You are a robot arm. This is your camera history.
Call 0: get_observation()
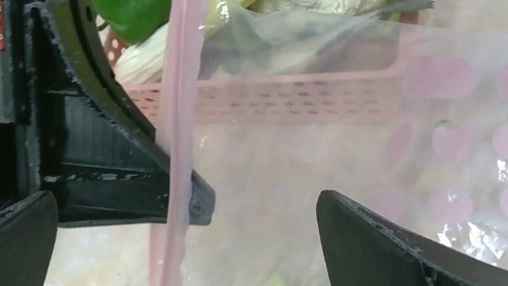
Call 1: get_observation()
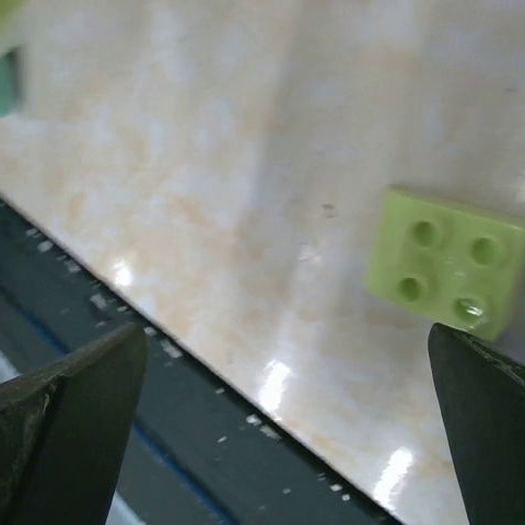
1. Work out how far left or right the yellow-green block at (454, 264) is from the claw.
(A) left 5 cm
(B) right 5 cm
B
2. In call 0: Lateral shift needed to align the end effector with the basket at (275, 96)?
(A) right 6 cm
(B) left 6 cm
A
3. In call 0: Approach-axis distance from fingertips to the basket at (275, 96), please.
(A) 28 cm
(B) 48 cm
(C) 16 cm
C
